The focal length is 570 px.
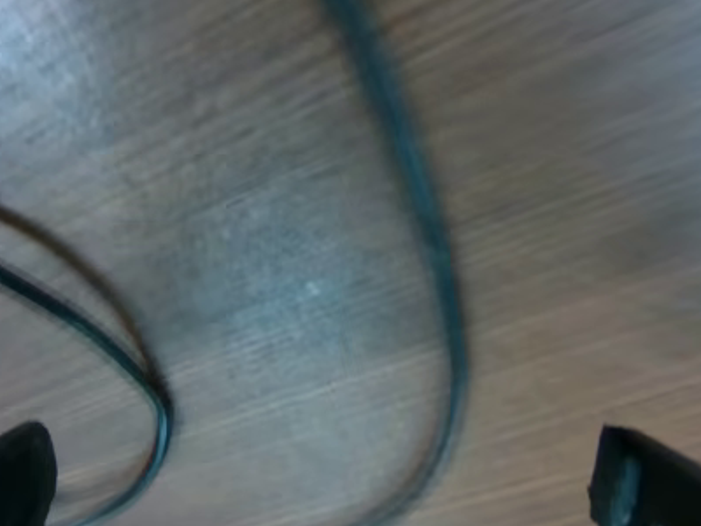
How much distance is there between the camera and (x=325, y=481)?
15.2 cm

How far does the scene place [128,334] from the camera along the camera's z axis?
0.113 meters

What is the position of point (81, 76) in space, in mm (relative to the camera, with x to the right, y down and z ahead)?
(-38, -26, 78)

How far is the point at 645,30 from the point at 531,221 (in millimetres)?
33

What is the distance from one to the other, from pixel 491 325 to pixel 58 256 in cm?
8.2

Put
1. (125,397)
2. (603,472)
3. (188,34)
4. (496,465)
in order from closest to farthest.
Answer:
(188,34), (603,472), (125,397), (496,465)

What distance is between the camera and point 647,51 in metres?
0.079

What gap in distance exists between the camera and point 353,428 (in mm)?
136

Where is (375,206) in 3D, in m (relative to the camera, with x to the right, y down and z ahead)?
(0.004, -0.009, 0.094)

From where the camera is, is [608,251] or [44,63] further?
[608,251]

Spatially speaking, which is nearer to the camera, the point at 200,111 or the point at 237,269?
the point at 200,111

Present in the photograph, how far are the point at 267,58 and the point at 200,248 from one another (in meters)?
0.036

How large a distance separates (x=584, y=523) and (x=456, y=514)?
1.57 inches

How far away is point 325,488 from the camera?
155mm

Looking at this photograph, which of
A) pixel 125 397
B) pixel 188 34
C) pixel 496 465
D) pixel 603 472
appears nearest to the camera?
pixel 188 34

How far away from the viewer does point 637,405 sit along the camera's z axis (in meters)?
0.134

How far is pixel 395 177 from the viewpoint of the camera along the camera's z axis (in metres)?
0.091

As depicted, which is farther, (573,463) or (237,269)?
(573,463)

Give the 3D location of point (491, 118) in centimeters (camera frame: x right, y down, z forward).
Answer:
(2.1, -2.2, 8.4)

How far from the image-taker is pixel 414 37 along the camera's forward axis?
0.250 feet

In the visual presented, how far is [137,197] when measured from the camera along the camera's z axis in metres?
0.091

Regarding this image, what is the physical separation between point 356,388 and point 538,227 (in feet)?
0.176
